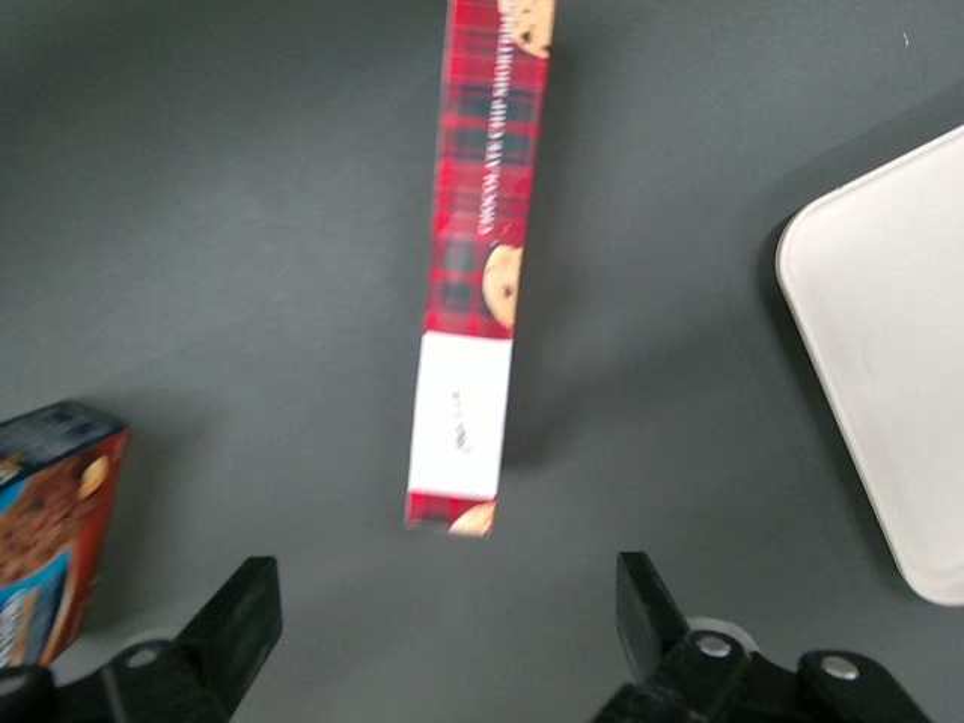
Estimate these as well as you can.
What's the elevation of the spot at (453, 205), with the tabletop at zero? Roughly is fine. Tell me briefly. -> Measured up from the tabletop, the spot at (453, 205) is at 9 cm.
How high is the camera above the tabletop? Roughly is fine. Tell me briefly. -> The camera is 33 cm above the tabletop.
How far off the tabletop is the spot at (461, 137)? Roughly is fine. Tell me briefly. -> Relative to the tabletop, the height of the spot at (461, 137) is 9 cm.
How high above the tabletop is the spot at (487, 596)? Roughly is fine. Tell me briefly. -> The spot at (487, 596) is 0 cm above the tabletop.
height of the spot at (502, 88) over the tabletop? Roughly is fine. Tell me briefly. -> The spot at (502, 88) is 8 cm above the tabletop.
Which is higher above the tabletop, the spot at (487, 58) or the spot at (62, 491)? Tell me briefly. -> The one that's higher is the spot at (487, 58).
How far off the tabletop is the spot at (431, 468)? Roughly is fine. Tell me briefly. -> Relative to the tabletop, the height of the spot at (431, 468) is 8 cm.
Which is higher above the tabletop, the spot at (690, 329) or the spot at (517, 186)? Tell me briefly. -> Of the spot at (690, 329) and the spot at (517, 186), the spot at (517, 186) is higher.
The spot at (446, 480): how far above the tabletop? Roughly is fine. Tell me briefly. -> Measured up from the tabletop, the spot at (446, 480) is at 8 cm.
